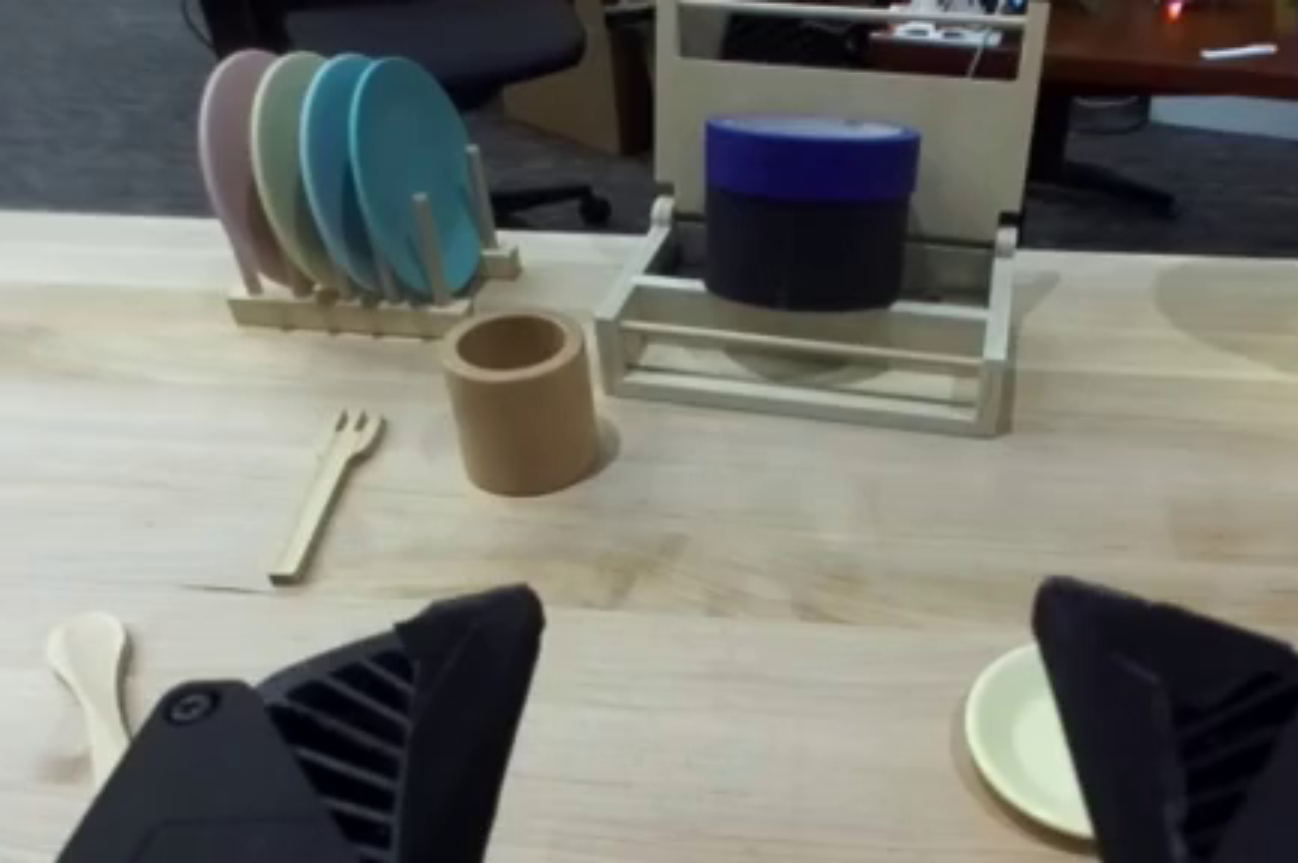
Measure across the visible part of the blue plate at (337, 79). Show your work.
Actual span: about 9.4 cm
Opposite edges: (333, 58), (342, 268)
Span in the image = sqrt((342 - 333)^2 + (268 - 58)^2) = 210 px
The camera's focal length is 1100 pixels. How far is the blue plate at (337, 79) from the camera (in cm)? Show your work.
Depth = focal length * actual span / span in the image = 1100 * 9.4 / 210 = 49.2 cm
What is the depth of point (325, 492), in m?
0.452
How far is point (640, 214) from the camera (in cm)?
265.9
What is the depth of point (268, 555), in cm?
42.9
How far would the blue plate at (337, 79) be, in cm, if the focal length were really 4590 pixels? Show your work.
Depth = focal length * actual span / span in the image = 4590 * 9.4 / 210 = 205.5 cm
